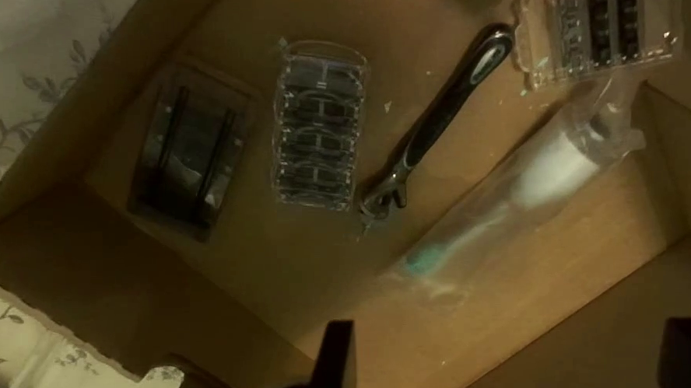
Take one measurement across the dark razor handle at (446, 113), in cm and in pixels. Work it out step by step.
True size ≈ 12.3 cm
Endpoints: (372, 217), (509, 27)
Size in pixels = sqrt((509 - 372)^2 + (217 - 27)^2) = 234 px
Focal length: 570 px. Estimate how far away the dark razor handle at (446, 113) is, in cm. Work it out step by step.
Depth = focal length * true size / size in pixels = 570 * 12.3 / 234 = 30.0 cm
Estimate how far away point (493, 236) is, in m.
0.33
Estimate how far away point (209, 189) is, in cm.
31.6
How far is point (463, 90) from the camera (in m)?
0.30
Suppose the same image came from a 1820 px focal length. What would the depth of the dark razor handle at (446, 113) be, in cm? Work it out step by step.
Depth = focal length * true size / size in pixels = 1820 * 12.3 / 234 = 95.7 cm
